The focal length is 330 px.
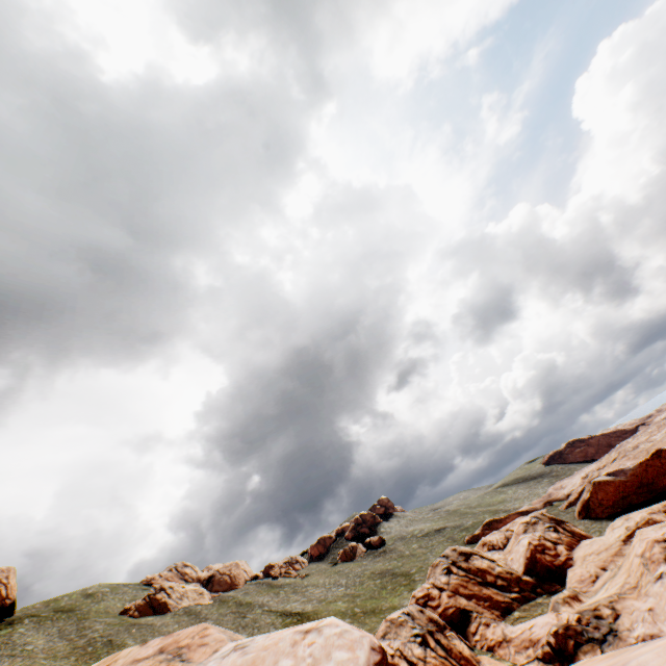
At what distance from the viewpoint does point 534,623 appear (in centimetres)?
3403

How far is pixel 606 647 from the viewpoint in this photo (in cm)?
2828

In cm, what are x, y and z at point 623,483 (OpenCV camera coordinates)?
(4962, 2565, 5681)

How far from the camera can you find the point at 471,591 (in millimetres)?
43125

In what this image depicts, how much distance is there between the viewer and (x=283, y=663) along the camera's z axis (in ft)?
50.6

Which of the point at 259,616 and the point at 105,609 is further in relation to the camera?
the point at 105,609

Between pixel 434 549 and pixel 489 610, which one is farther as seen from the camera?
pixel 434 549

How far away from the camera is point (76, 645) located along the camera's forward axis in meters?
57.0

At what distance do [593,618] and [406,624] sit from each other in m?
17.4

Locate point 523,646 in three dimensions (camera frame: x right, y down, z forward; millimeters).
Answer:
(18816, 30916, 32812)

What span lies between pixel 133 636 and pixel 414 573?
51542 millimetres

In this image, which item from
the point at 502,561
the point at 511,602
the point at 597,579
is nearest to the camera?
the point at 597,579

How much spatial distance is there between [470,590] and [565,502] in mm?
38632

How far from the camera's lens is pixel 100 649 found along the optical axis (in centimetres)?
5506

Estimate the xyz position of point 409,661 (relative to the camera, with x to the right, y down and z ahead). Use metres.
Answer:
(7.04, 30.23, 30.66)

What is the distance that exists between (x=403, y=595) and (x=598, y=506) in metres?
37.5

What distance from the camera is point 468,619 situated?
4006 cm

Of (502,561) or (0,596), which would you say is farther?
(0,596)

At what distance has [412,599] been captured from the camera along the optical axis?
145 feet

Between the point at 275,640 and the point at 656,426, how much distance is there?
99877 millimetres

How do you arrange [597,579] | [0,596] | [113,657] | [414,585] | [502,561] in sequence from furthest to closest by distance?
1. [0,596]
2. [414,585]
3. [502,561]
4. [597,579]
5. [113,657]

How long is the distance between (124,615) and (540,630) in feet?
261

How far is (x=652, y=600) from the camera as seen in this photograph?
2811cm
